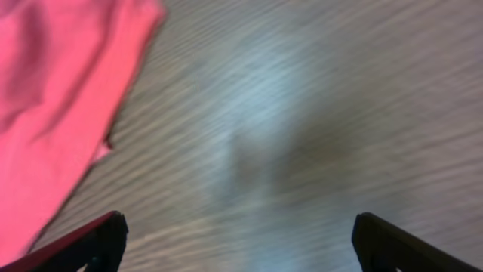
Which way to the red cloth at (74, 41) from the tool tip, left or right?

Left for the red cloth at (74, 41).

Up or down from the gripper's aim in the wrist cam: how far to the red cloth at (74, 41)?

That's 2.2 inches up, gripper frame.

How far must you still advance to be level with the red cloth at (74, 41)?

Around 6.5 inches to go.

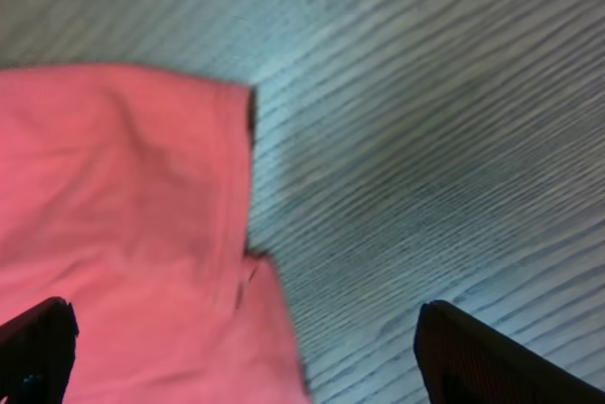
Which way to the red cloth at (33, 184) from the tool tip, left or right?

Left for the red cloth at (33, 184).

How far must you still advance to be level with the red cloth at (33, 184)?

Around 7.2 inches to go.

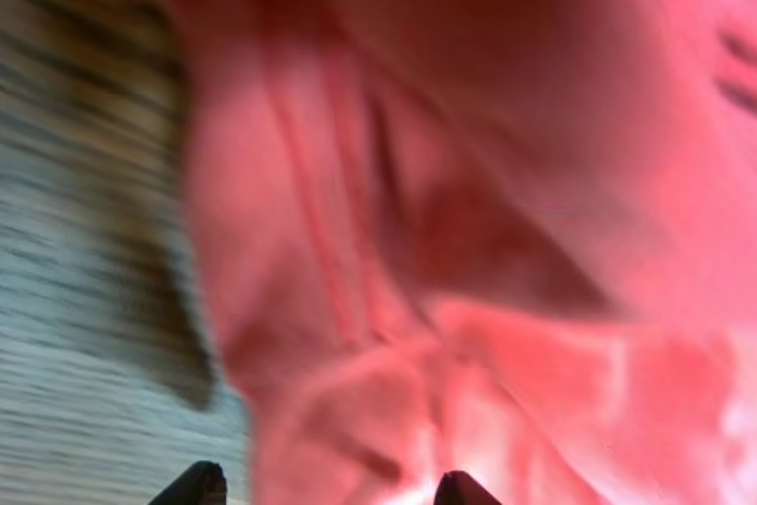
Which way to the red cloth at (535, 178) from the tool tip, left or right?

Right for the red cloth at (535, 178).

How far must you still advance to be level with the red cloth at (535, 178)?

Around 0.8 inches to go.

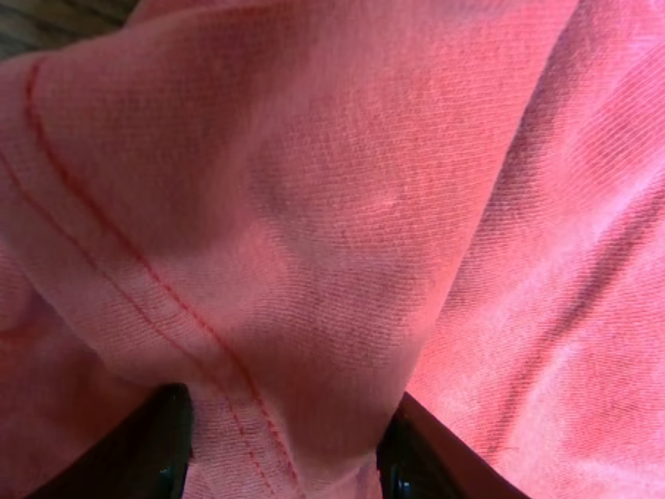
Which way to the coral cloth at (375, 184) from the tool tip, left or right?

Right for the coral cloth at (375, 184).

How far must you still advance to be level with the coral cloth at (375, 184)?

Around 0.3 inches to go.

